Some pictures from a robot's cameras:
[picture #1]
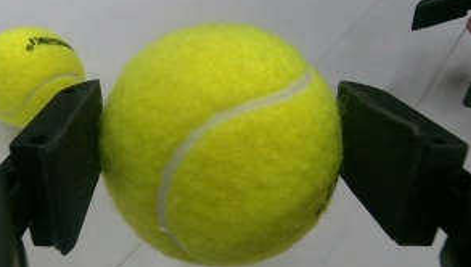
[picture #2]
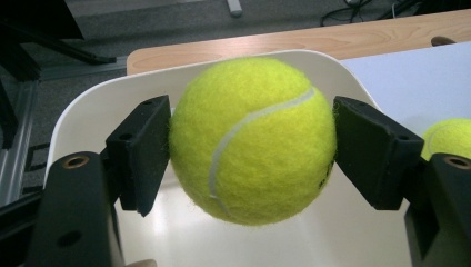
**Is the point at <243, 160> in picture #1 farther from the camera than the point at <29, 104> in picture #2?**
No.

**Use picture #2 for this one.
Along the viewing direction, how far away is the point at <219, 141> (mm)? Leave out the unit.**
85

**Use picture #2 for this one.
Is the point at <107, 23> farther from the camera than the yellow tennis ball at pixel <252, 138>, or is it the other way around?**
point at <107, 23>

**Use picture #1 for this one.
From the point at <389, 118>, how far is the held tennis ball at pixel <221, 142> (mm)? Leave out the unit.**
42

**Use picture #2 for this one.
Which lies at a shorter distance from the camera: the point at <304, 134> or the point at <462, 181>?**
point at <462, 181>

